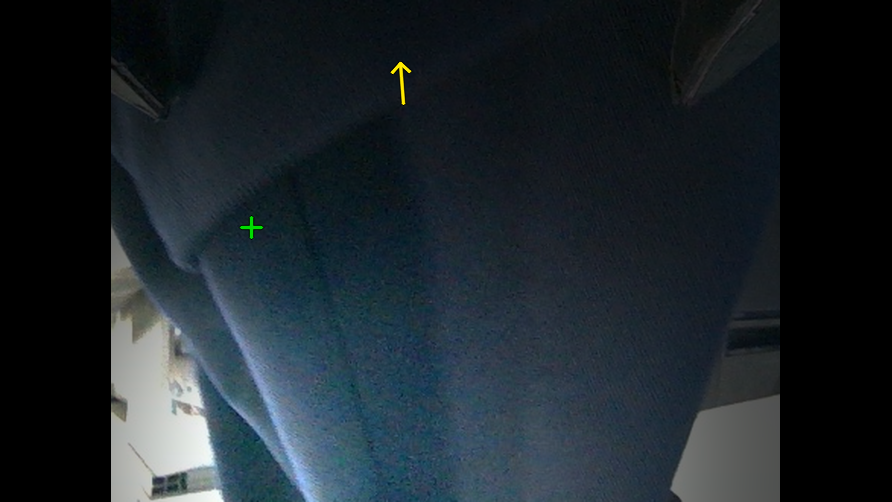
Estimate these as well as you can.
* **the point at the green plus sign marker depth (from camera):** 4.2 inches.
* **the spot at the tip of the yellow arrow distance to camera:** 3.5 inches.
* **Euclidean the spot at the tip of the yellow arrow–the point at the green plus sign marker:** 1.5 inches.
